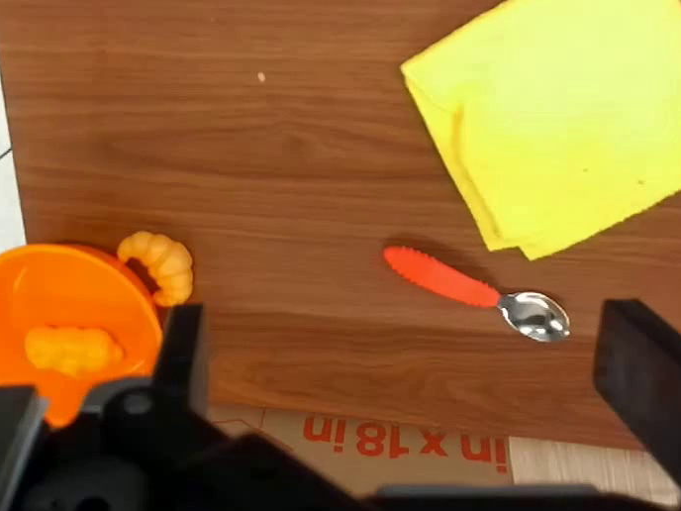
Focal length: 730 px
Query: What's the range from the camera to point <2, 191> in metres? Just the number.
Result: 1.338
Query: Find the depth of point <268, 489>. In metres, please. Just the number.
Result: 0.088
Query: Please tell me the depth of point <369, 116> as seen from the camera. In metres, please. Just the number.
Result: 0.486
